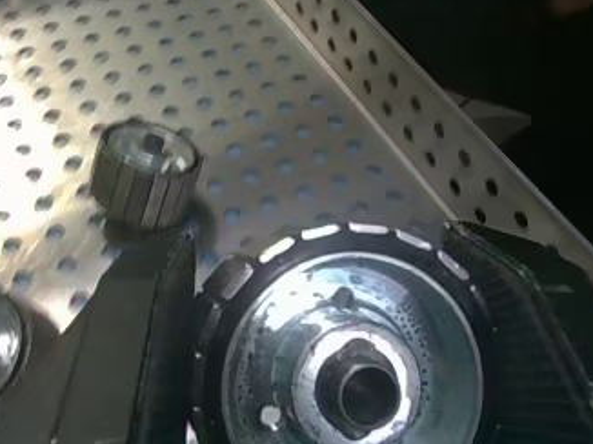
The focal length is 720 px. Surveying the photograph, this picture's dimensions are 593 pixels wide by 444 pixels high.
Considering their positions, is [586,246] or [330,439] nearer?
[330,439]

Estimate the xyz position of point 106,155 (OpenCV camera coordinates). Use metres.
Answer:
(-0.063, -0.022, 0.233)

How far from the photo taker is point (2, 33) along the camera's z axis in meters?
0.311

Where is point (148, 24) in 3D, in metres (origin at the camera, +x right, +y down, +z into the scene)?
(-0.069, -0.092, 0.326)

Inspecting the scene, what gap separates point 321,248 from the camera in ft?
0.299

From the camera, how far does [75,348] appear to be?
0.237ft

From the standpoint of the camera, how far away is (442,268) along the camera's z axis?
90 millimetres

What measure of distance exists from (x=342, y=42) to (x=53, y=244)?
0.146 meters

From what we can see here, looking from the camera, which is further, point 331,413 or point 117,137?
point 117,137

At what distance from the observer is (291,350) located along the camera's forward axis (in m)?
0.088

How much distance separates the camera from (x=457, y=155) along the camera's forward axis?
0.847ft

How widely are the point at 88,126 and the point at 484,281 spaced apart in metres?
0.223

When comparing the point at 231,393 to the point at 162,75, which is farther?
the point at 162,75

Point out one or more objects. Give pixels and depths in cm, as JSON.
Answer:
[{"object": "metal rollers", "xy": [339, 381], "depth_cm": 8.5}]

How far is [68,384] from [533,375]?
47 millimetres

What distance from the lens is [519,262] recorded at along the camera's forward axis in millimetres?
87

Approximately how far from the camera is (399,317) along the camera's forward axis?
3.51 inches
